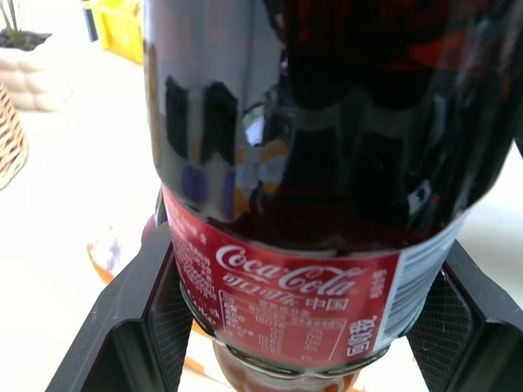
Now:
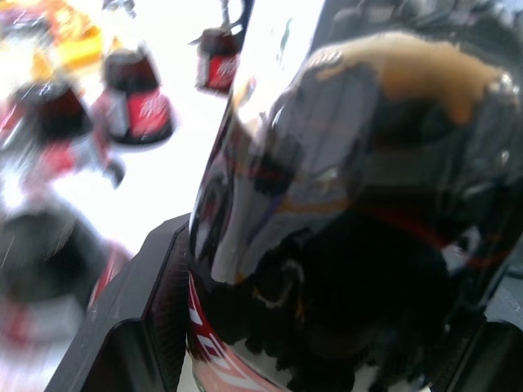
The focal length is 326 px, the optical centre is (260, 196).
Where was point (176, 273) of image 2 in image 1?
on the gripper
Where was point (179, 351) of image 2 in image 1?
on the gripper
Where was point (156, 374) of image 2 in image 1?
on the gripper
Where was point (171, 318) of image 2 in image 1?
on the gripper
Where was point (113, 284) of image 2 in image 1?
on the gripper
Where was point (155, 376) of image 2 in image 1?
on the gripper
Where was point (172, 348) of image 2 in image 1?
on the gripper
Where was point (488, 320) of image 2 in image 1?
on the gripper
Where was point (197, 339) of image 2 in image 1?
on the gripper
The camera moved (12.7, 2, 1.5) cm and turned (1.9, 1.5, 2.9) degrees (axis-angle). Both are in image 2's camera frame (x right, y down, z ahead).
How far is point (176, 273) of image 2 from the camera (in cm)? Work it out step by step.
Same point in image 1: it moves with the camera, so can't triangulate
Depth: about 7.0 cm
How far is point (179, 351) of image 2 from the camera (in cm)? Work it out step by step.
Same point in image 1: it moves with the camera, so can't triangulate
Depth: about 7.1 cm
